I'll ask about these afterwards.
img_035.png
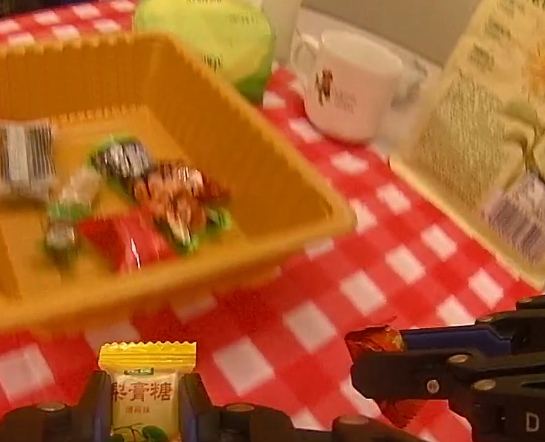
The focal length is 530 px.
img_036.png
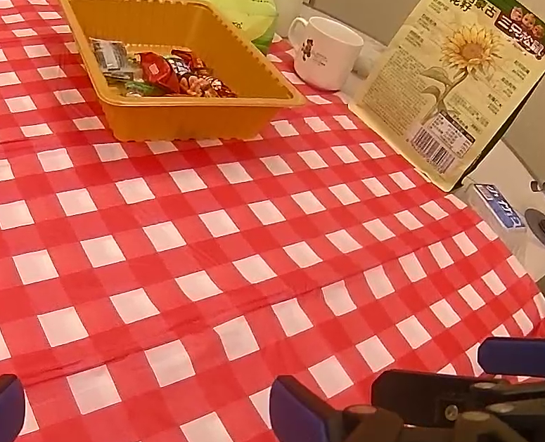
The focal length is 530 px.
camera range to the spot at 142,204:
17 inches
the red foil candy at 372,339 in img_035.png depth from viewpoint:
9 inches
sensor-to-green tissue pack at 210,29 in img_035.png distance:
18 inches
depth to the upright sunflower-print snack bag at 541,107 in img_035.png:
16 inches
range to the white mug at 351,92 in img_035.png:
18 inches
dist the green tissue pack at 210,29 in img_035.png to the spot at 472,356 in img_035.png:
15 inches
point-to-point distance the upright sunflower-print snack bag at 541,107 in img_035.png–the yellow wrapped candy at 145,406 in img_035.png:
16 inches
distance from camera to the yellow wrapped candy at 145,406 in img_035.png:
5 inches
